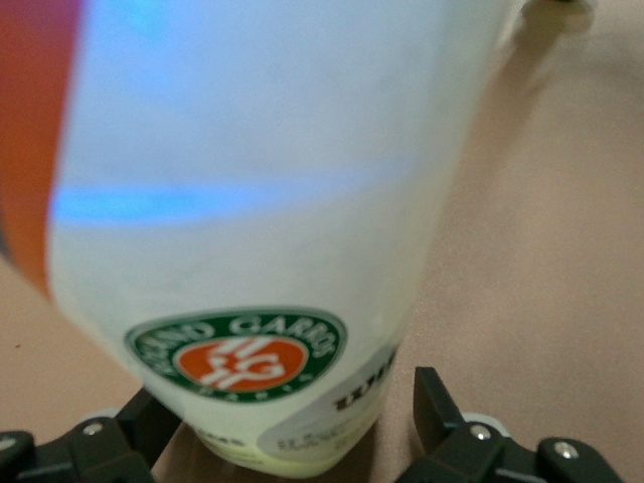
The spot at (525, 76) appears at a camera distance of 31.1 centimeters.
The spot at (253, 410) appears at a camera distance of 8.0 centimeters.
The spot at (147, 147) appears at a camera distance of 5.3 centimeters.
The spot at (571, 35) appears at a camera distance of 35.4 centimeters.
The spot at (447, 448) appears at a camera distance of 9.9 centimeters.
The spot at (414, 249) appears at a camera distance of 15.9 centimeters.
